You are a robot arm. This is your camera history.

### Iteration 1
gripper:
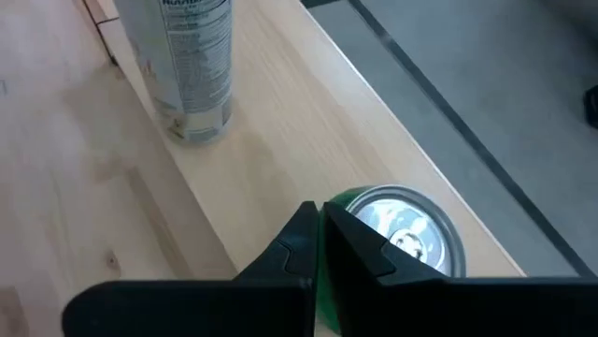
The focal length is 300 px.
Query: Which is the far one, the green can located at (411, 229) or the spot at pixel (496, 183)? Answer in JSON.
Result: {"answer": "spot at pixel (496, 183)"}
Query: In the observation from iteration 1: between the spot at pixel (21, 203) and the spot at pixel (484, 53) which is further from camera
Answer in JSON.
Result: {"answer": "spot at pixel (484, 53)"}
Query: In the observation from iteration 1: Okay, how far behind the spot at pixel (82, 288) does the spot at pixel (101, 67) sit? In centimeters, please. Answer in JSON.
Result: {"answer_cm": 7.7}

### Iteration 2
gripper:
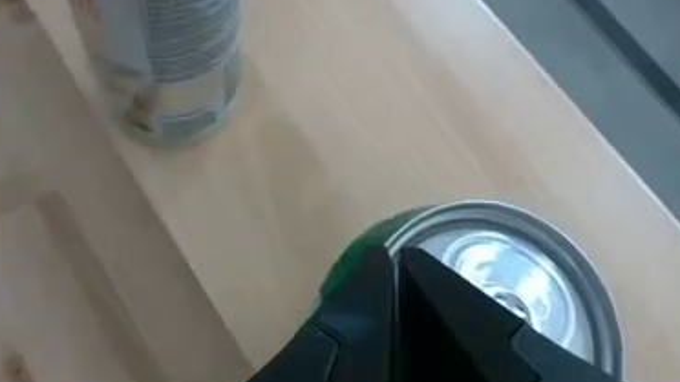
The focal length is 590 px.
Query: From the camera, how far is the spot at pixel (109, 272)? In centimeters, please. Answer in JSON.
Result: {"answer_cm": 26.7}

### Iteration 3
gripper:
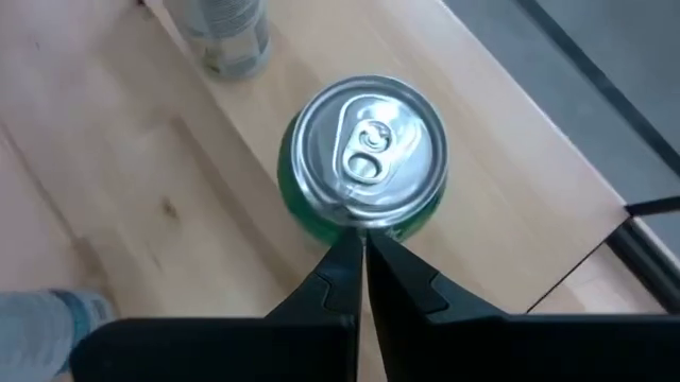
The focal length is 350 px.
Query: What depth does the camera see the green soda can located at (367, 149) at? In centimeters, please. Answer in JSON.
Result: {"answer_cm": 11.4}
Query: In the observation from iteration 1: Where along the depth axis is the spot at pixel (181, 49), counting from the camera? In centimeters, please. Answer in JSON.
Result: {"answer_cm": 14.8}
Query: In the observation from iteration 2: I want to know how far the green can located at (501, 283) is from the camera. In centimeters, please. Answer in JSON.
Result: {"answer_cm": 10.9}
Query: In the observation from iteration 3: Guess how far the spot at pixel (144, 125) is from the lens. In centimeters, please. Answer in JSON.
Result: {"answer_cm": 28.6}
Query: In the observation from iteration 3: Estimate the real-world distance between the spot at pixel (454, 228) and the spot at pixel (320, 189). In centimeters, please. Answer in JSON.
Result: {"answer_cm": 15.5}
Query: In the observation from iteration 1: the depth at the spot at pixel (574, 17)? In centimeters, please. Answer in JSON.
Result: {"answer_cm": 203.7}
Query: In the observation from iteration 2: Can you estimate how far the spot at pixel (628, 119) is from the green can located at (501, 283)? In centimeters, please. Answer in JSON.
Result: {"answer_cm": 145.1}
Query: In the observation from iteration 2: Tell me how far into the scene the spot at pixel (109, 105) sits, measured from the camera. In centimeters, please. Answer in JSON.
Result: {"answer_cm": 23.3}
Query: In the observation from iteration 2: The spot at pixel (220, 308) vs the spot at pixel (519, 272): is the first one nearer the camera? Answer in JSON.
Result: {"answer": false}
